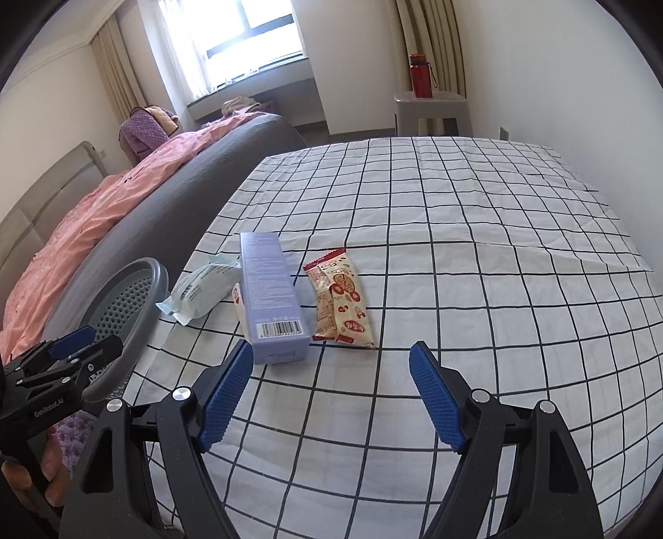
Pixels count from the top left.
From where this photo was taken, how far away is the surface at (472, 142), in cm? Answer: Approximately 42.6 cm.
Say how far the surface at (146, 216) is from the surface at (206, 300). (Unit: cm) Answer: Approximately 45.9 cm.
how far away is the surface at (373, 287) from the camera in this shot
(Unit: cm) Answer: Approximately 23.6 cm.
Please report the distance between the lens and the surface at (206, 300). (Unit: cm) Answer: Approximately 25.0 cm.
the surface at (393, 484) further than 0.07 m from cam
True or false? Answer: True.
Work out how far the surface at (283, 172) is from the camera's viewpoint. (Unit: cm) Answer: Approximately 47.4 cm.
